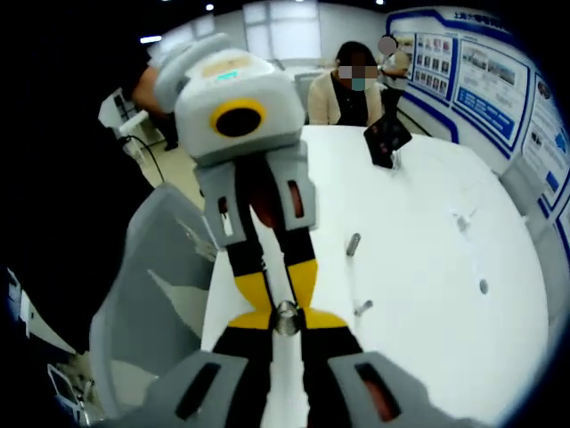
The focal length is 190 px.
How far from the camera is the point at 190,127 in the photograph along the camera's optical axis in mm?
74

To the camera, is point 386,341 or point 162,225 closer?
point 386,341

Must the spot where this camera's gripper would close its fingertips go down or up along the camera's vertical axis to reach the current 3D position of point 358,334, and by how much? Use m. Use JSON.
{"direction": "down", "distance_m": 0.114}

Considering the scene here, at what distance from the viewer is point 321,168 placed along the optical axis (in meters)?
0.49

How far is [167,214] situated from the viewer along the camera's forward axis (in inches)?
11.52

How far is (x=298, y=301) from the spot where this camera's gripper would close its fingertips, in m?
0.01

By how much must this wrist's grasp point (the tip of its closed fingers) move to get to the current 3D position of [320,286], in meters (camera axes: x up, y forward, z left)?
(-0.047, 0.169, -0.049)

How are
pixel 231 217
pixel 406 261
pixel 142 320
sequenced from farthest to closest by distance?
pixel 406 261 → pixel 142 320 → pixel 231 217

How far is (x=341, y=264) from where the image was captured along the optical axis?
316 millimetres

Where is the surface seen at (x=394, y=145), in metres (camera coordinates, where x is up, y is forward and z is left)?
(0.209, 0.430, -0.298)

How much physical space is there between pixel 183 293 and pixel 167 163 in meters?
2.62

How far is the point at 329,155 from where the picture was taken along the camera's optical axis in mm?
530

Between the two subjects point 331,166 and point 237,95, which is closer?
point 237,95

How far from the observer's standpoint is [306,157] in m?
0.12

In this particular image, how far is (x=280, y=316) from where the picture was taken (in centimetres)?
10.8

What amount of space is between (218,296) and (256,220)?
0.17m

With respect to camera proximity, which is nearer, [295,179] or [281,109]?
[281,109]

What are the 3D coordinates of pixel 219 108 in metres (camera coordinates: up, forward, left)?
(0.049, 0.067, 0.030)

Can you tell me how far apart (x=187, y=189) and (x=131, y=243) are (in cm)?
180.0

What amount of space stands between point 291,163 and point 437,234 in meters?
0.40

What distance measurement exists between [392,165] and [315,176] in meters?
0.24

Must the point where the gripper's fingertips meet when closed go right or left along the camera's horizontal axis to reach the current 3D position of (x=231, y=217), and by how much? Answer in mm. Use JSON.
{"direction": "left", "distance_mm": 42}

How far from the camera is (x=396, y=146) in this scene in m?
0.42

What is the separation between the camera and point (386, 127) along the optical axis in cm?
49.6

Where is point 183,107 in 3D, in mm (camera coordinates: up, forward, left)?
(51, 63, 47)

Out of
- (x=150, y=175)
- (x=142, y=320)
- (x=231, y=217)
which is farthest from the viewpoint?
(x=150, y=175)

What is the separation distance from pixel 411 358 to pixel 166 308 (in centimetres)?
43.9
